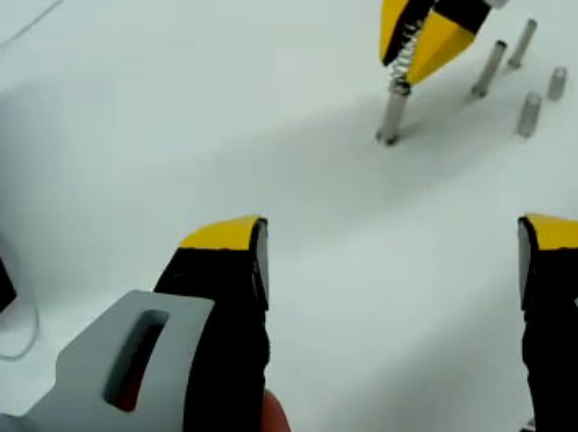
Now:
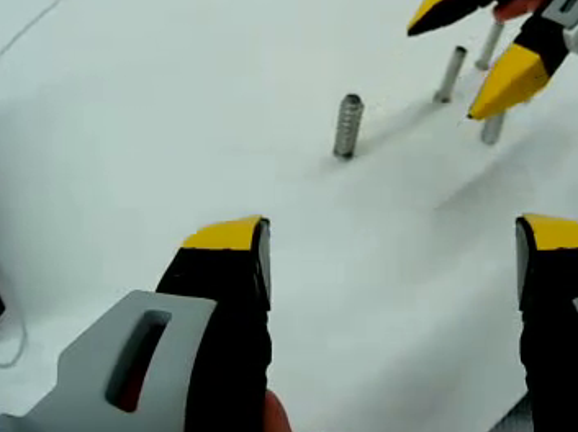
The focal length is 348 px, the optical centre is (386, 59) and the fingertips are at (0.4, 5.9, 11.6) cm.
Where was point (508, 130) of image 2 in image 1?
[536, 129]
